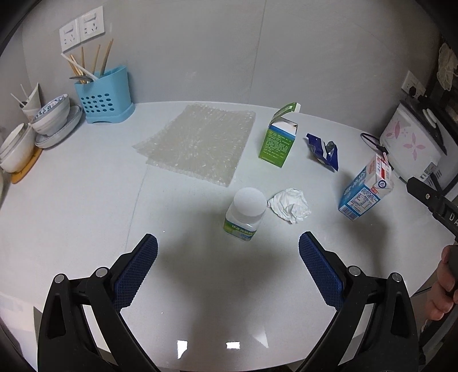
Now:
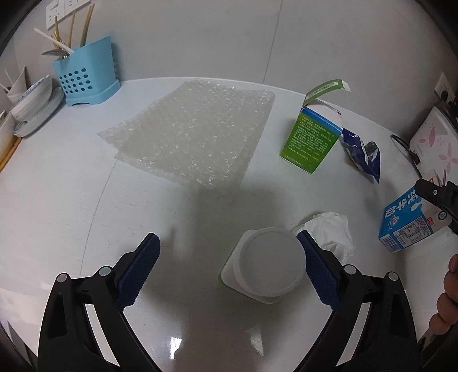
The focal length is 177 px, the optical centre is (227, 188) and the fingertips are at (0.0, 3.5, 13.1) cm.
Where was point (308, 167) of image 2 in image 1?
[278, 163]
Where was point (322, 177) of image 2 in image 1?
[291, 169]
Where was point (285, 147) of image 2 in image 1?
[261, 151]
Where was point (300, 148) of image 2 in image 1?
[271, 151]
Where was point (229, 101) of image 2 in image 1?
[222, 121]
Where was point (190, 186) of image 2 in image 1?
[202, 179]
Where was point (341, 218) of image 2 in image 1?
[297, 191]
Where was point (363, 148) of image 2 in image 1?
[324, 147]
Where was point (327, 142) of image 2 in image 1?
[287, 145]
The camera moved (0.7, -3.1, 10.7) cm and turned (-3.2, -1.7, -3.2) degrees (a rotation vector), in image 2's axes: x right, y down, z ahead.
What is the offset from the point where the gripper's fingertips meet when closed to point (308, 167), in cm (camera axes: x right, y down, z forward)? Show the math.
Same point in image 1: (278, 163)
Lens distortion: too large to triangulate
Estimated depth: about 19.6 cm
Right of the camera: about 9.8 cm
Down from the camera: about -2.5 cm
Offset = (right, down, depth) - fingertips = (9.8, -2.5, 19.6) - (0.0, 3.5, 13.1) = (9.8, -6.0, 6.5) cm
Between the fingers? no
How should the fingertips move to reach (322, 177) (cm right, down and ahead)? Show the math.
Same point in image 1: (291, 169)
Lens distortion: too large to triangulate
Estimated depth: about 20.3 cm
Right of the camera: about 12.2 cm
Down from the camera: about -1.4 cm
Offset = (right, down, depth) - fingertips = (12.2, -1.4, 20.3) - (0.0, 3.5, 13.1) = (12.2, -4.9, 7.2) cm
Between the fingers? no
